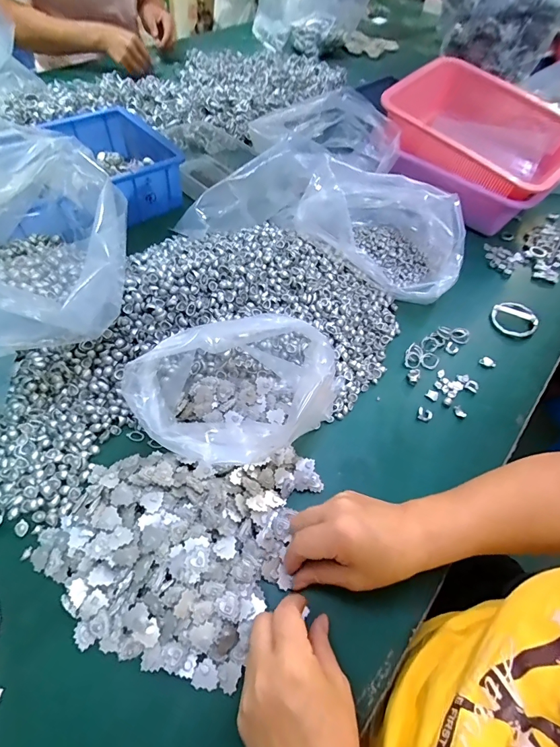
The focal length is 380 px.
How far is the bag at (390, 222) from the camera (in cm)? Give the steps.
Edge pixels: (301, 196), (462, 263)
Actual size: about 24.0 cm
Apparent size = sqrt((462 - 301)^2 + (263 - 196)^2) = 174 px
Distance = focal length * actual size / apparent size = 380 * 24.0 / 174 = 52.4 cm
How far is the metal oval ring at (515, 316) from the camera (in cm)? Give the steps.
Edge pixels: (490, 320), (538, 320)
Actual size: about 6.7 cm
Apparent size = 538 - 490 = 48 px
Distance = focal length * actual size / apparent size = 380 * 6.7 / 48 = 53.0 cm
